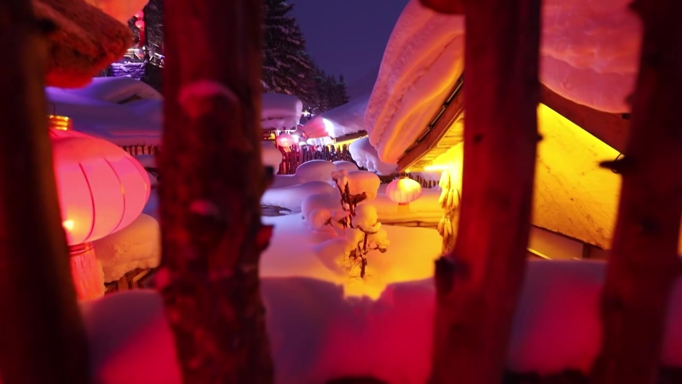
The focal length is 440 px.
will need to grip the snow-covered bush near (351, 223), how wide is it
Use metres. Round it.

Just about 0.74 metres.

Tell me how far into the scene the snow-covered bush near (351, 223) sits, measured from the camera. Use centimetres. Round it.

415 centimetres from the camera.

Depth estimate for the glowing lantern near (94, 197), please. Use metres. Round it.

It's roughly 1.80 metres from the lens.

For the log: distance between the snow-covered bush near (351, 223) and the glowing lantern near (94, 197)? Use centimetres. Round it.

Estimated: 261 centimetres.

